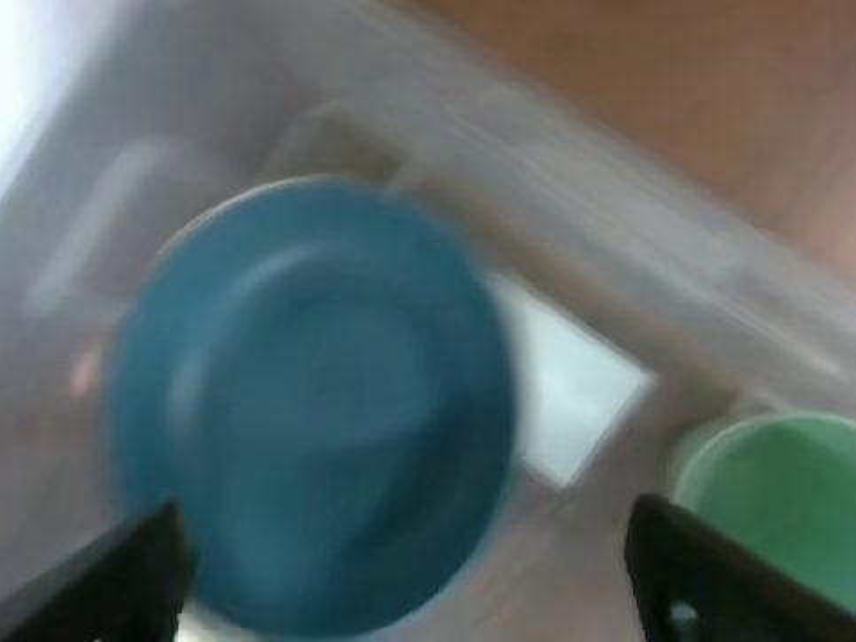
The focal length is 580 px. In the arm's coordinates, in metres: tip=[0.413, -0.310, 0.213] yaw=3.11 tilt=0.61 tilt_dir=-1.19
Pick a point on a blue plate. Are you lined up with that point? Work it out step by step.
Blue plate: pixel (316, 402)
Where the gripper would land, going straight down: (506, 438)
Gap right in the picture ≈ -0.105 m
Gap up in the picture ≈ 0.011 m
Picture right, in the arm's axes = (cos(yaw), sin(yaw)) = (cos(3.11), sin(3.11)) = (-1.000, 0.032)
Picture up, in the arm's axes = (-sin(yaw), cos(yaw)) = (-0.032, -1.000)
Move = gap right * picture right + gap up * picture up = -0.105 * (-1.000, 0.032) + 0.011 * (-0.032, -1.000) = (0.105, -0.014) m
Goal = tip + move = (0.413, -0.310) + (0.105, -0.014) = (0.518, -0.324) m
Length of the move = sqrt(0.105^2 + (-0.014)^2) = 0.106 m
Lined up (within 0.02 m)? 0.106 >= 0.02, so no
